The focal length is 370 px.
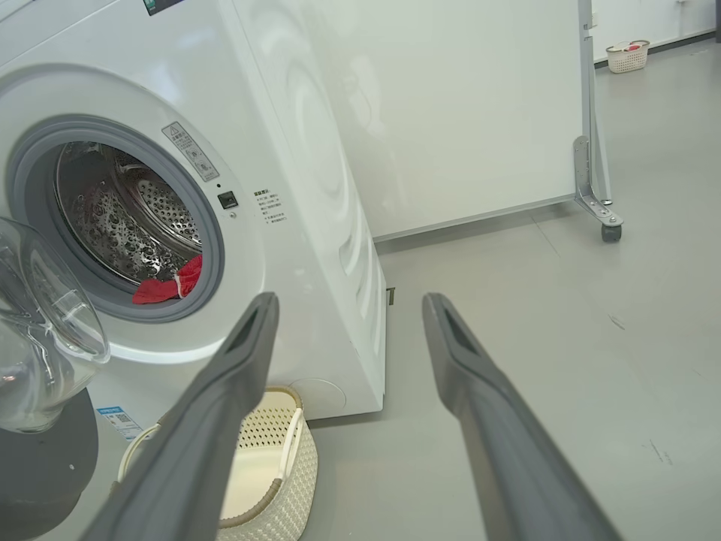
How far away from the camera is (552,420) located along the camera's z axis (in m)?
0.562

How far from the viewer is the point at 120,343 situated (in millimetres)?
607

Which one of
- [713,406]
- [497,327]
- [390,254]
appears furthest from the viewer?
[390,254]

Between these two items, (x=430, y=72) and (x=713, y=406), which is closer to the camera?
(x=713, y=406)

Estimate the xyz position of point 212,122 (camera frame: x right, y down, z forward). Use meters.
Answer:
(-0.173, -0.172, 0.431)

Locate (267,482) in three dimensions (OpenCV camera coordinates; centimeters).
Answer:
(-15.9, 36.0, 59.3)

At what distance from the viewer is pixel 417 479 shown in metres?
0.539

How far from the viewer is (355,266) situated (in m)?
0.704

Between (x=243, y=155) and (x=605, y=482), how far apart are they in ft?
2.011

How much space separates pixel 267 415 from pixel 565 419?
0.478 m

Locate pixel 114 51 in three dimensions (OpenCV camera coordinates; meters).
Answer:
(-0.266, -0.237, 0.390)

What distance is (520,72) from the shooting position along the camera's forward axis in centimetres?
91.1

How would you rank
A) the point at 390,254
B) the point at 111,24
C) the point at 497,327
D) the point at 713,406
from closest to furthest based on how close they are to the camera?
the point at 111,24, the point at 713,406, the point at 497,327, the point at 390,254

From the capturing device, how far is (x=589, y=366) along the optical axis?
0.632 metres

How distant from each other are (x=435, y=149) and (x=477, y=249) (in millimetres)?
296

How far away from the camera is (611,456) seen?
1.613 feet

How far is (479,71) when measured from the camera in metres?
0.913

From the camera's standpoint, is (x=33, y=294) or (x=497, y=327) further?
(x=497, y=327)

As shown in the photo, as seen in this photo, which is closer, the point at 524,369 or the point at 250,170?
the point at 250,170

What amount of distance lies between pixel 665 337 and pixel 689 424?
18.0cm

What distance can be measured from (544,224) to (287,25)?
0.833m

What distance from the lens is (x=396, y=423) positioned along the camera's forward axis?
2.098 ft

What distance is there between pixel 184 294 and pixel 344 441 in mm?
377
